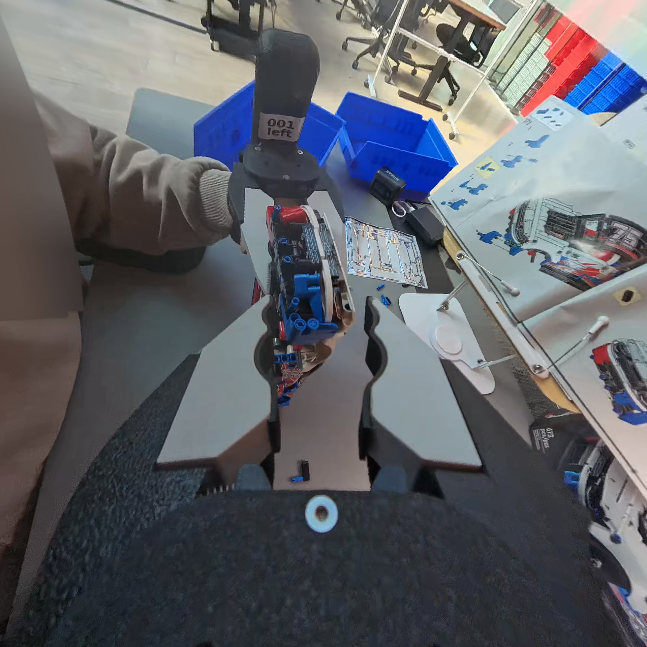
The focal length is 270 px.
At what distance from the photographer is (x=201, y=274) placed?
450 millimetres

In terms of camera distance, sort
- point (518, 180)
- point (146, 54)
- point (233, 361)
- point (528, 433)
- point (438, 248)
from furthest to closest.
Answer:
point (146, 54), point (438, 248), point (528, 433), point (518, 180), point (233, 361)

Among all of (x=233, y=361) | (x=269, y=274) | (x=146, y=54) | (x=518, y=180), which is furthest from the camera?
(x=146, y=54)

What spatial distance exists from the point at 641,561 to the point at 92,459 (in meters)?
0.671

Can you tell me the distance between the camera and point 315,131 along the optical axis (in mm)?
658

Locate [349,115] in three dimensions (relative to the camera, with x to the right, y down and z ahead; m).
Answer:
(0.071, -0.575, 0.750)

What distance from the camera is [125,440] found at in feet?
0.216

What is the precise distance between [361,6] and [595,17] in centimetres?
268.7

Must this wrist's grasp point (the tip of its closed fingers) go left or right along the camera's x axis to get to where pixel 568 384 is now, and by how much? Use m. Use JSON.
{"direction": "right", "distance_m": 0.318}

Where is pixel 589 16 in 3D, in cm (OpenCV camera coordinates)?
(303.4, -350.2, 309.1)

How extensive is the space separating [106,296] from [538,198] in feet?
2.003

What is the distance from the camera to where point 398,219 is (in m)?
0.699

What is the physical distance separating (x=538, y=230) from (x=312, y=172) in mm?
318

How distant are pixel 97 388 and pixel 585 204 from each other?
0.641 metres

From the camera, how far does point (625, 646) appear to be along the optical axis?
0.334m

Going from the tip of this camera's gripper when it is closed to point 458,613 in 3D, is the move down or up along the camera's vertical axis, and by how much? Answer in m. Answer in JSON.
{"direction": "down", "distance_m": 0.056}

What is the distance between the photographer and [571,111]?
35.2 cm

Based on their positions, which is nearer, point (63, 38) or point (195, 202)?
point (195, 202)

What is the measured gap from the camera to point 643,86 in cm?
298.3

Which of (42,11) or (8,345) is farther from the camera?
(42,11)

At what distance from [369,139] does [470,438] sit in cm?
95.2

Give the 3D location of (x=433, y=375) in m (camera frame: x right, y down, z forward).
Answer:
(0.034, 0.016, 0.085)

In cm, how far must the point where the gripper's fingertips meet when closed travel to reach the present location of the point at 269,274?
7.1

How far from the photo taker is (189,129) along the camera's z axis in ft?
1.966

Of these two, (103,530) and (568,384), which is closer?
(103,530)

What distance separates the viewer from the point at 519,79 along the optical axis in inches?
159.82

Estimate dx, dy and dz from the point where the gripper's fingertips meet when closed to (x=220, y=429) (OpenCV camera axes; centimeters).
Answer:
(-2.6, 4.1, -8.4)
